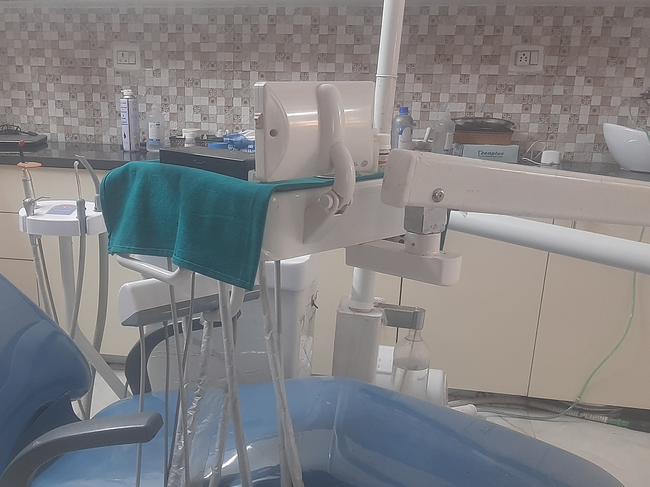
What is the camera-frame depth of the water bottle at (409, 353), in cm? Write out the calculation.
Edges: (417, 308), (407, 394)
True span across the line of sight ≈ 21.6 cm
Apparent span = sqrt((417 - 407)^2 + (394 - 308)^2) = 87 px
Focal length ≈ 720 px
Depth = focal length * true span / apparent span = 720 * 21.6 / 87 = 178.8 cm
